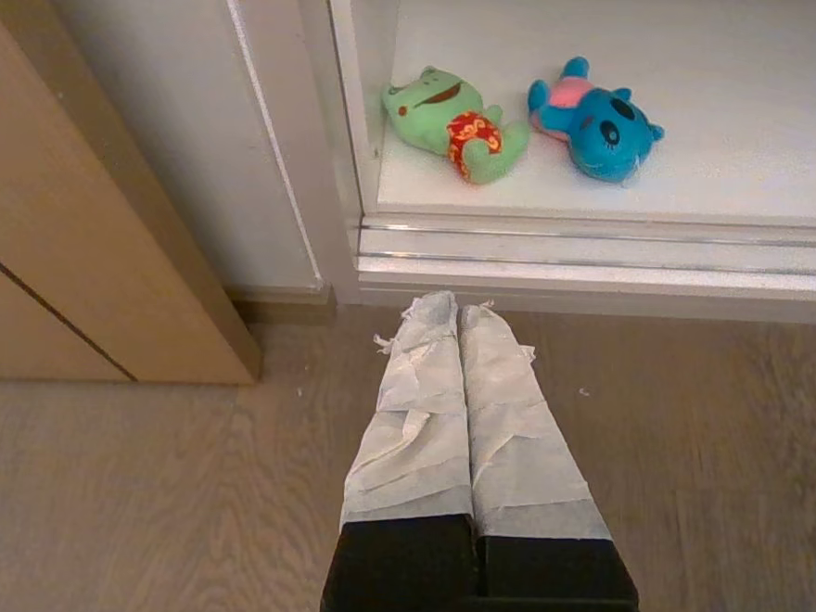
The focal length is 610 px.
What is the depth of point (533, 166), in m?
0.805
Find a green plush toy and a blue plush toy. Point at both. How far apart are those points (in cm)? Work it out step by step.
Green plush toy: at (445, 123), depth ≈ 75.2 cm
Blue plush toy: at (585, 114), depth ≈ 73.1 cm
Difference across the image ≈ 16.9 cm
Depth difference = 75.2 - 73.1 = 2.1 cm
Distance = sqrt(difference across the image^2 + depth difference^2) = sqrt(16.9^2 + 2.1^2) = 17.0 cm
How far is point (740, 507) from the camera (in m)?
0.685
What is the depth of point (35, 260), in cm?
51.1
